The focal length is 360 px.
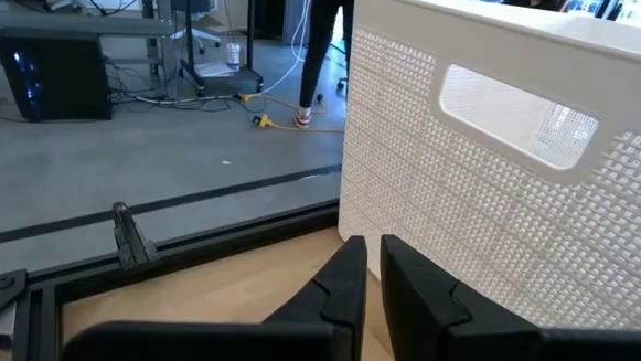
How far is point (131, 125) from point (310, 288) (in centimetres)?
239.3

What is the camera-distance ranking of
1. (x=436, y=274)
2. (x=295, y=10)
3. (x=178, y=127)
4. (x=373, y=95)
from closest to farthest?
(x=436, y=274) → (x=373, y=95) → (x=178, y=127) → (x=295, y=10)

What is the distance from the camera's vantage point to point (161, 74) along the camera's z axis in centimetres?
272.8

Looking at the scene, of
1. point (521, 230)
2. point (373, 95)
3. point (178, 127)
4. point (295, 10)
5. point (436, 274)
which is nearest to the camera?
point (436, 274)

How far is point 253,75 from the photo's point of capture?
110.51 inches

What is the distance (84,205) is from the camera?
4.935 feet

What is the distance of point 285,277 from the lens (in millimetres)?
289

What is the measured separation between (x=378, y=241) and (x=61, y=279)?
0.216 metres

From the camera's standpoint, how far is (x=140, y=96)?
244.3cm

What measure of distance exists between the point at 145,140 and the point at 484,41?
2.153m

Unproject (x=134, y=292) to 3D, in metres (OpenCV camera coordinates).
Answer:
(-0.133, 0.080, 0.255)

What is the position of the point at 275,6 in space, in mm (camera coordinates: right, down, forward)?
(-473, -1833, 3802)

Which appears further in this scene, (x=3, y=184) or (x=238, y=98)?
(x=238, y=98)

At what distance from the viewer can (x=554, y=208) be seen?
0.476 feet

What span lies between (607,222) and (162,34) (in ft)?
8.954

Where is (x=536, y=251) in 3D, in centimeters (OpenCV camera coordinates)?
(9.7, 3.2, 15.6)

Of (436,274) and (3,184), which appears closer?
(436,274)

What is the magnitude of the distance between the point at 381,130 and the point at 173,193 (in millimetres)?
1593

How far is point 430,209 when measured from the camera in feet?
0.689

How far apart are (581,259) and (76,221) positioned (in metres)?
1.669

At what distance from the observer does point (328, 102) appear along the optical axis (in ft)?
9.241

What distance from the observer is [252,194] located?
1.721m

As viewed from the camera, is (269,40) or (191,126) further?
(269,40)
